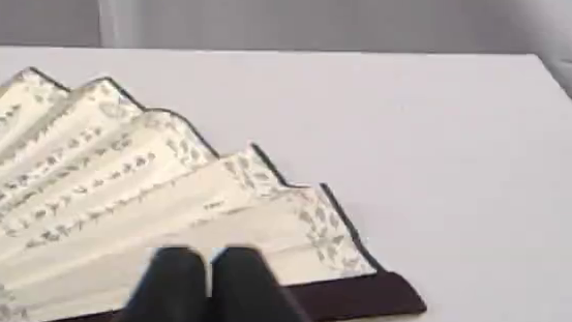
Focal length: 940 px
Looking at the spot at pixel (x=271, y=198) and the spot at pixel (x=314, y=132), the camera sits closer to the spot at pixel (x=271, y=198).
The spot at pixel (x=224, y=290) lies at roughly 10.3 centimeters from the camera.
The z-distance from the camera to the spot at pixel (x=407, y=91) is 64.1 centimeters.
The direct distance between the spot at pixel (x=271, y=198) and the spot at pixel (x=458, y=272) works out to 10.1 centimeters.
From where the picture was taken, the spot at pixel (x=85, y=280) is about 43.1 centimeters away.
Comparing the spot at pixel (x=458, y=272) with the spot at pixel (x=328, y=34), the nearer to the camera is the spot at pixel (x=458, y=272).
